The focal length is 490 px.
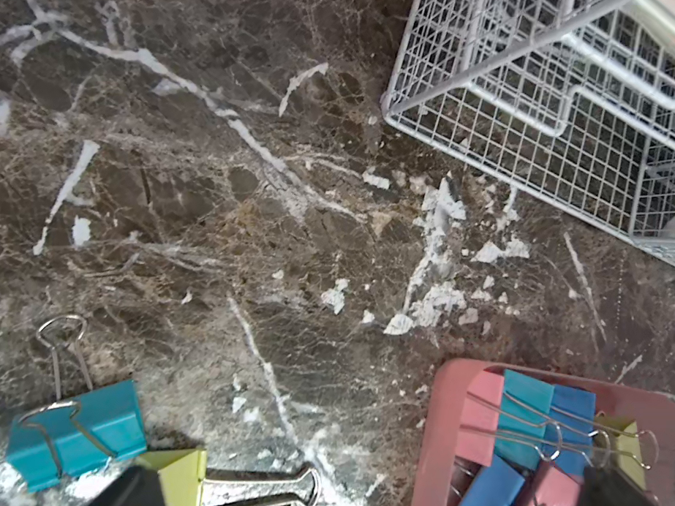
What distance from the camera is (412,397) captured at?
1.002ft

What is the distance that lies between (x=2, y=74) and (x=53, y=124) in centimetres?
2.9

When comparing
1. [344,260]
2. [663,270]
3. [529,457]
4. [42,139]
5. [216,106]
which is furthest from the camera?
[663,270]

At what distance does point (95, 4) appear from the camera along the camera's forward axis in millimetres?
243

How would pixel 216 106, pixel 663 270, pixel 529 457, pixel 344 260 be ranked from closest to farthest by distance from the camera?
pixel 216 106 → pixel 344 260 → pixel 529 457 → pixel 663 270

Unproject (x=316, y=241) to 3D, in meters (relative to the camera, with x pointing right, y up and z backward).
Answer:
(-0.011, 0.007, -0.283)

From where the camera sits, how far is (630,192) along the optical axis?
361mm

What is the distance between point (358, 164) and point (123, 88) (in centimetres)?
12.9

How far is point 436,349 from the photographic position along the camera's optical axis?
310 millimetres

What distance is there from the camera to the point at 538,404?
1.002 ft

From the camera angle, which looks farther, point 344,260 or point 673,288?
point 673,288

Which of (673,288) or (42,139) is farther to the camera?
(673,288)

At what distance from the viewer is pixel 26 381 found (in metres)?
0.241

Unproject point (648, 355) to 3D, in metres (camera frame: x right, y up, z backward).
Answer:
(0.241, -0.073, -0.370)

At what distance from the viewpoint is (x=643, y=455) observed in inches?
14.44

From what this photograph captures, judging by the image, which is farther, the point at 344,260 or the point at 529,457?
the point at 529,457

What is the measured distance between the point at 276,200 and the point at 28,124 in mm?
120

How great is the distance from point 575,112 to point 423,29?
12.8cm

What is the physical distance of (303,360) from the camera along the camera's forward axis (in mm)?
282

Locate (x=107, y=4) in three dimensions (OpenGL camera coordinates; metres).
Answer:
(-0.114, 0.116, -0.244)

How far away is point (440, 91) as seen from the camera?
224 millimetres

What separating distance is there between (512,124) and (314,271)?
0.541ft

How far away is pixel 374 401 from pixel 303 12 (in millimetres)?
217
